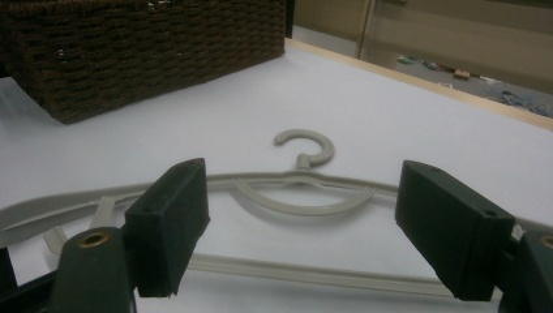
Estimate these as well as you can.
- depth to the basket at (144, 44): 34.9 centimetres.
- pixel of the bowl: Not found.
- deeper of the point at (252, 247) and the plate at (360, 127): Plate not visible.
